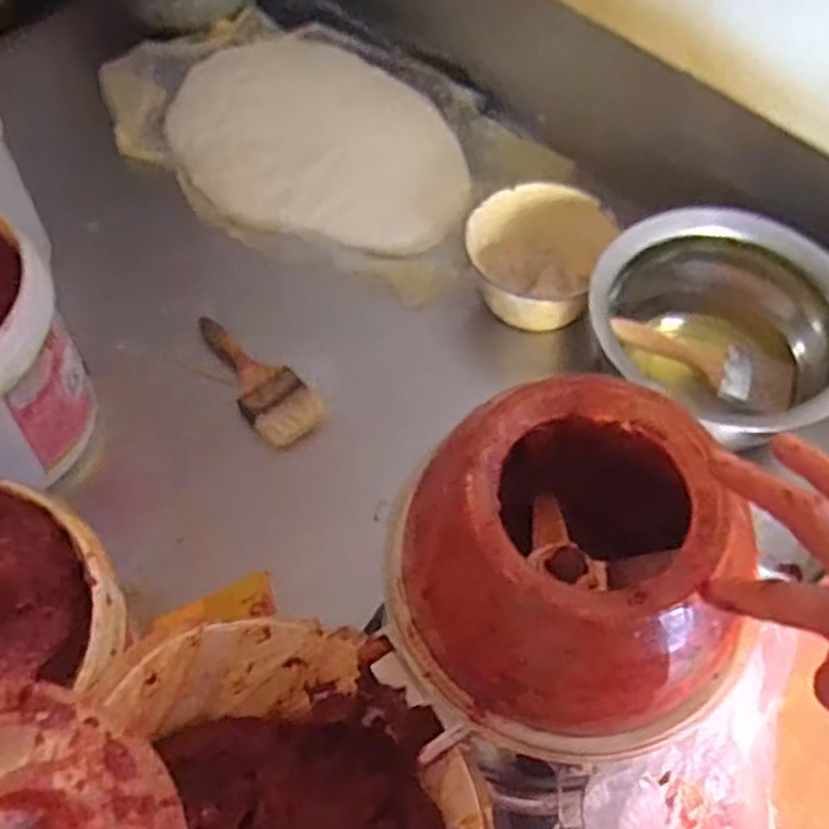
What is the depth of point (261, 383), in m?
0.858
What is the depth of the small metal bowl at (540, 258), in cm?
90.1
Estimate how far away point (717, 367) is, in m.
0.808
